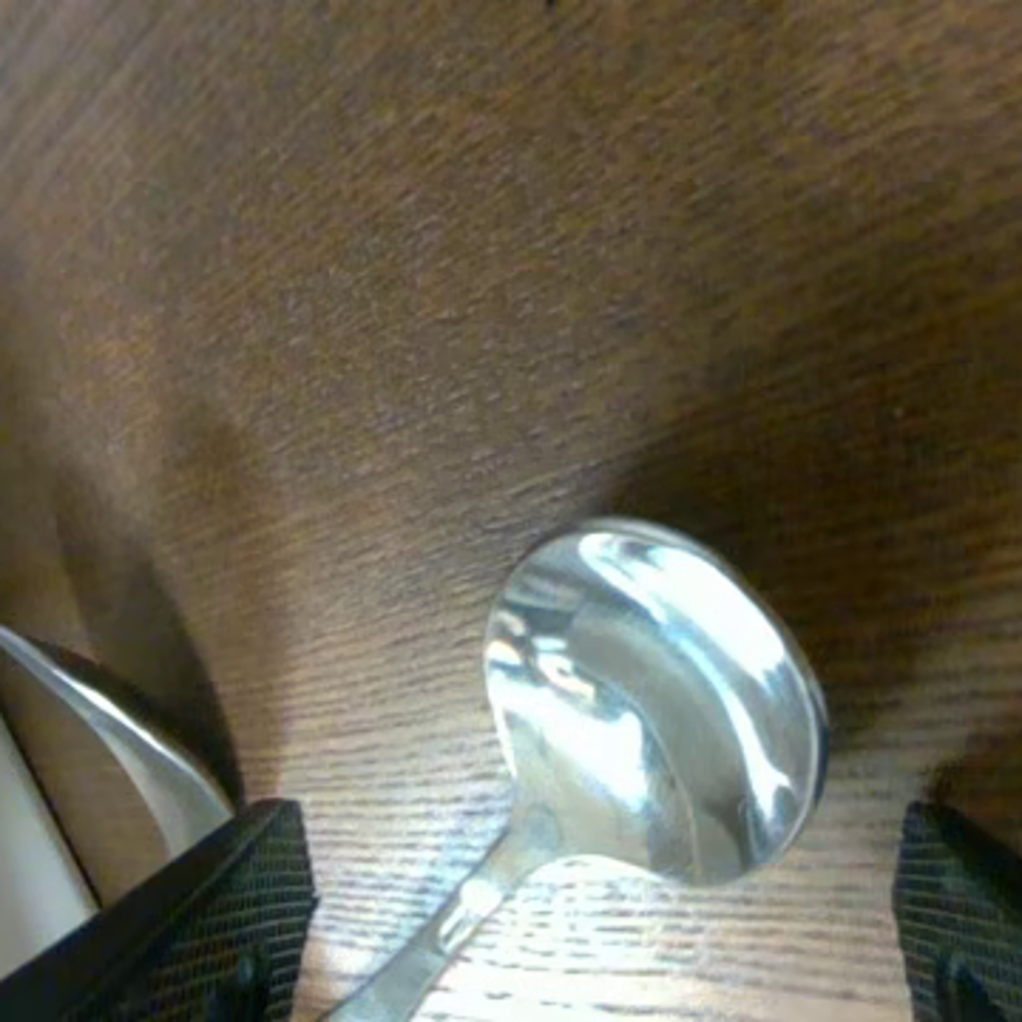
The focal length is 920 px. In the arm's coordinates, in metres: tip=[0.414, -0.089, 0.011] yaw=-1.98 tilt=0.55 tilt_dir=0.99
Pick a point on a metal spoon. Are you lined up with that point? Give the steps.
Metal spoon: at (654, 696)
Where the gripper would land: (630, 803)
Gap right in the picture ≈ 0.003 m
Gap up in the picture ≈ 0.016 m
Picture right, in the arm's axes = (cos(yaw), sin(yaw)) = (cos(-1.98), sin(-1.98)) = (-0.398, -0.917)
Picture up, in the arm's axes = (-sin(yaw), cos(yaw)) = (0.917, -0.398)
Move = gap right × picture right + gap up × picture up = 0.003 × (-0.398, -0.917) + 0.016 × (0.917, -0.398) = (0.013, -0.009) m
New position = tip + move = (0.414, -0.089) + (0.013, -0.009) = (0.427, -0.098) m
Distance to move = √(0.013² + (-0.009)²) = 0.016 m
Lined up (within 0.02 m)? 0.016 < 0.02, so yes
